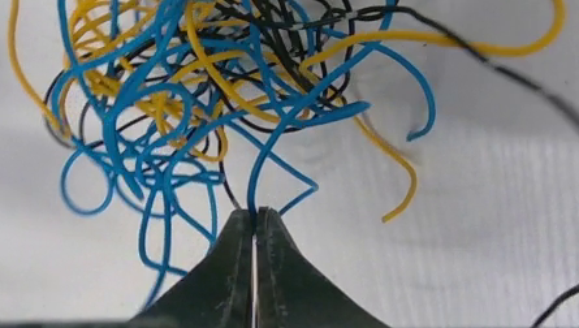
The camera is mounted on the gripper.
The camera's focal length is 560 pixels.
Comparing the surface at (225, 210) with the surface at (338, 98), the nearer to the camera is the surface at (338, 98).
The estimated depth of the surface at (147, 268) from the camera is 27.9 cm.
The distance from the camera to the surface at (450, 218) is 18.7 cm.
